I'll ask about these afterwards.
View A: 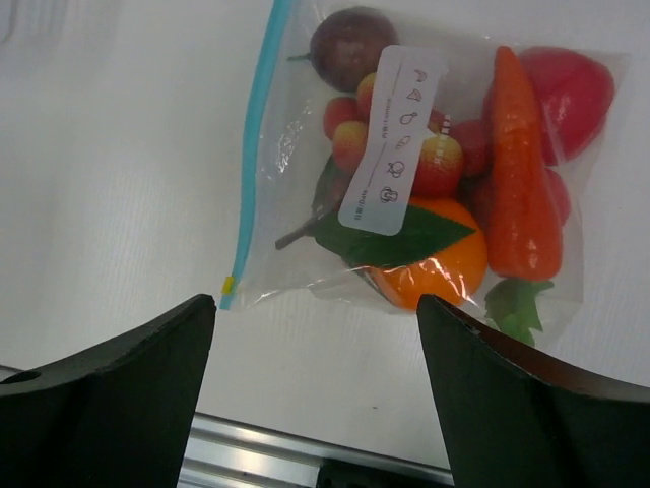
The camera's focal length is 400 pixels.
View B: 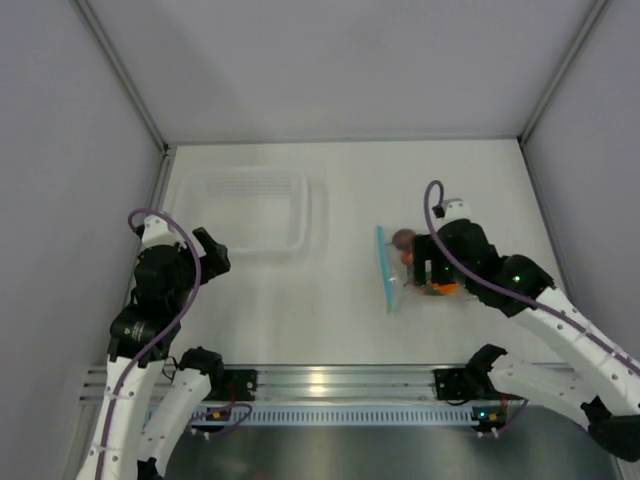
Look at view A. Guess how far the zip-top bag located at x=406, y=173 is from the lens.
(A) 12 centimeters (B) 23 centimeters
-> B
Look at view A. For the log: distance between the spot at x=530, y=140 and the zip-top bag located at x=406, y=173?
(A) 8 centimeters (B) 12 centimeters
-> A
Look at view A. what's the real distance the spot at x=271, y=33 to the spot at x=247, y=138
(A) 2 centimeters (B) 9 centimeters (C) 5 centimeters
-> B
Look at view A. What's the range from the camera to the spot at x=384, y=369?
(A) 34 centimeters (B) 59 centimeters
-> A
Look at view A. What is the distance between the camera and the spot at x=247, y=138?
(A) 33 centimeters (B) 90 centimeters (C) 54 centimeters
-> A
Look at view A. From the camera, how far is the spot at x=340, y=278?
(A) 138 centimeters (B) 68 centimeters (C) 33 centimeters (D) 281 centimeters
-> C
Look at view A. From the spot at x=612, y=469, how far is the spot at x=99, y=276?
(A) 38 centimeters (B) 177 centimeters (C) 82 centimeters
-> A
